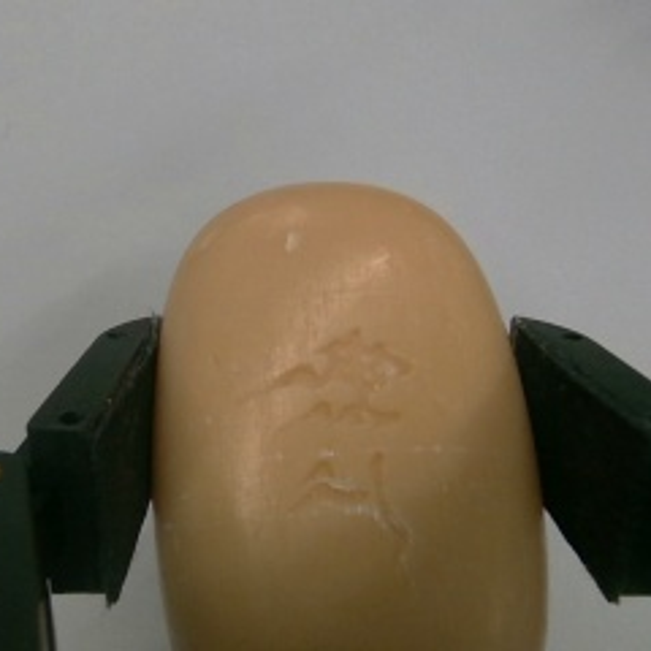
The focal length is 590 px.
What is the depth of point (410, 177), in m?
0.199
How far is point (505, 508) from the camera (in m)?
0.076
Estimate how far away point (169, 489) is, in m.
0.079
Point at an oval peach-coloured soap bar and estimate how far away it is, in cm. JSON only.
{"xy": [348, 500], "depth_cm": 7.2}
